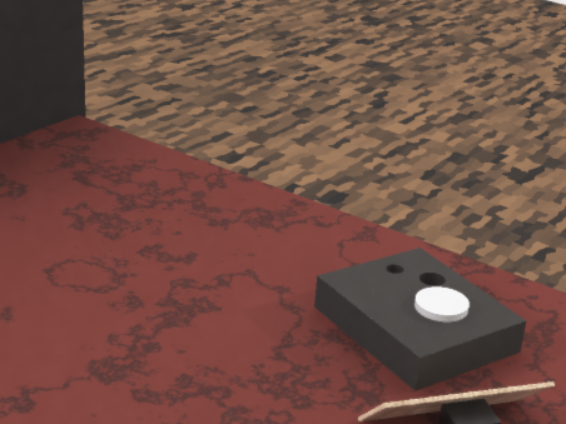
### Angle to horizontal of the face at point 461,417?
0 deg

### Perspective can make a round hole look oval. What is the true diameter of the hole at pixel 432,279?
2.8 centimetres

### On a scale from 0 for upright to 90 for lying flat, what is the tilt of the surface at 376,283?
90 deg

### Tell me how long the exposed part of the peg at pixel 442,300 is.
0.8 centimetres

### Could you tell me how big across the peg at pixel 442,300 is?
5.3 centimetres

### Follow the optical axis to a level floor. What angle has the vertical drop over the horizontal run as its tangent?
26 deg

